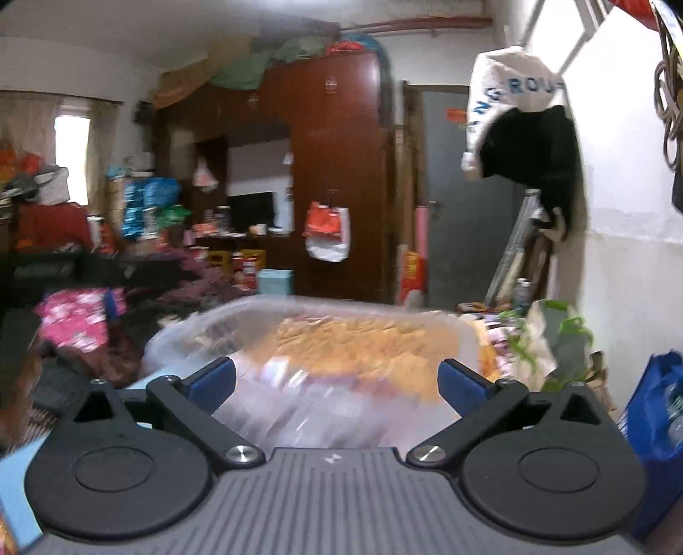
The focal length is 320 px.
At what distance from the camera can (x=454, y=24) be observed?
2.08 meters

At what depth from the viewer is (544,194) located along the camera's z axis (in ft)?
3.28

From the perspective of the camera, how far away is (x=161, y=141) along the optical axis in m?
2.99

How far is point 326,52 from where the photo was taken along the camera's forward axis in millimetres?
2177

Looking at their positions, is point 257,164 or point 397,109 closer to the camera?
point 397,109

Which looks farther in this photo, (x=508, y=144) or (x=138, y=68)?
(x=138, y=68)

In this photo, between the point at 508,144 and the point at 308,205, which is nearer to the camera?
the point at 508,144

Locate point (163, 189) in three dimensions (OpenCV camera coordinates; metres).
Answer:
(-1.760, -0.957, 2.779)

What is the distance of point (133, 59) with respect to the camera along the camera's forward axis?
102.92 inches

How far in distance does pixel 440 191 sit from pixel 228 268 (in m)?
1.98

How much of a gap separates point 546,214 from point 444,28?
8.169ft

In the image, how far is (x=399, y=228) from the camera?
8.610ft

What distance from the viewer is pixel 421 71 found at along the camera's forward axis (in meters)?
2.43

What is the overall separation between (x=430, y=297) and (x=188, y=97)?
321.7 cm

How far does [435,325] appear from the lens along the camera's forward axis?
1.042 feet

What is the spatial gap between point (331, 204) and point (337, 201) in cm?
5.7

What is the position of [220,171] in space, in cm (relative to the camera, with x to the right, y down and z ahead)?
(-129.0, -124.6, 319.8)

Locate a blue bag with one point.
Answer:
(658, 410)
